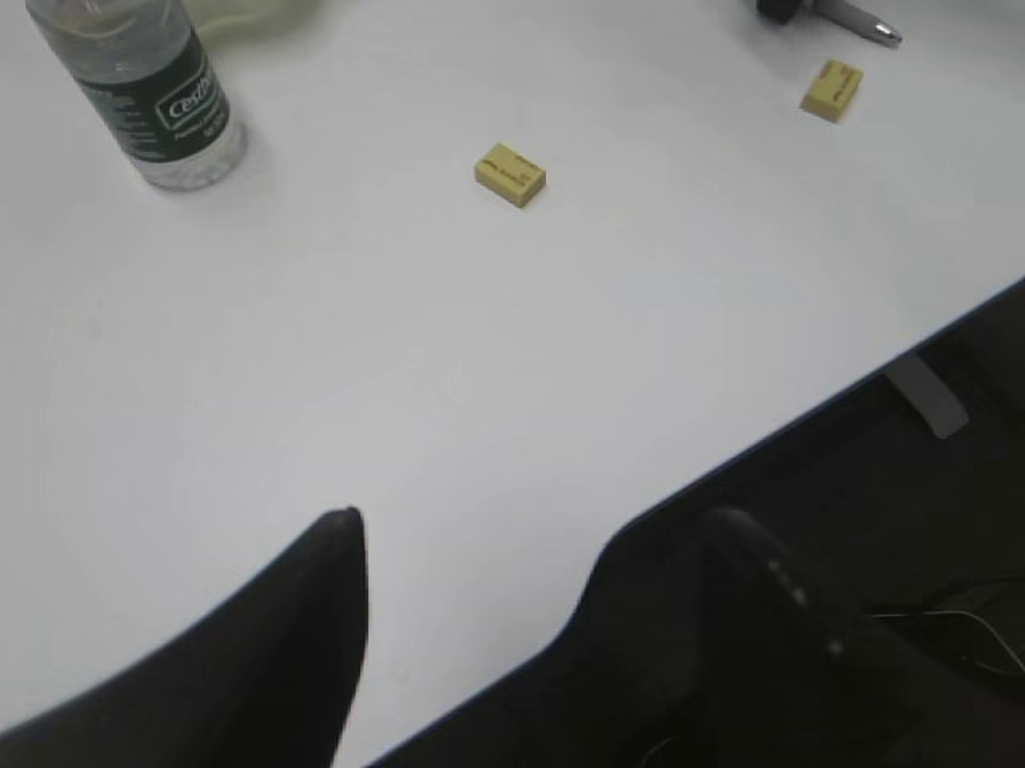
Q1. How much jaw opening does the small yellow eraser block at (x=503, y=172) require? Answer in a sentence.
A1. The span of the small yellow eraser block at (x=503, y=172) from edge to edge is 2.2 centimeters.

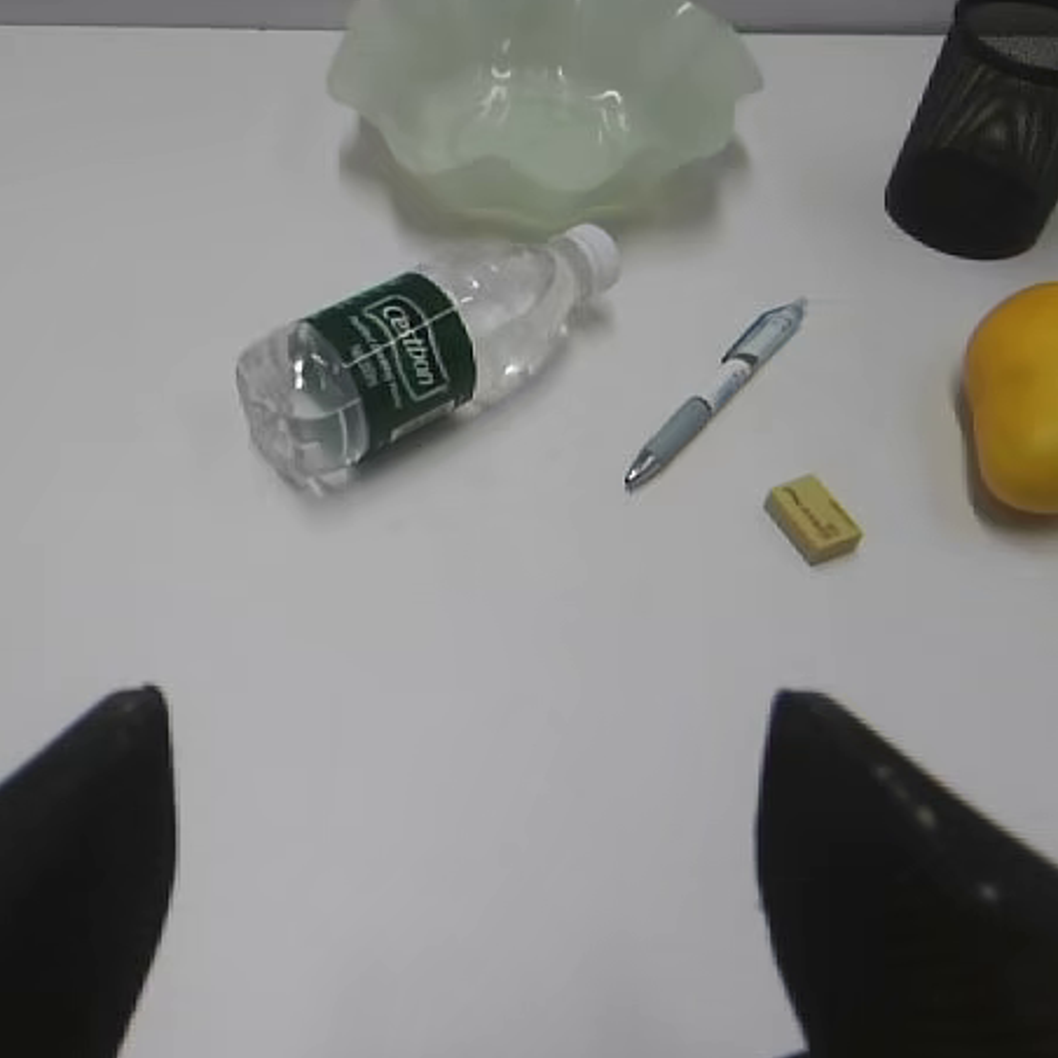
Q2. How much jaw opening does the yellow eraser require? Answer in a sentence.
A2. The span of the yellow eraser from edge to edge is 3.3 centimeters.

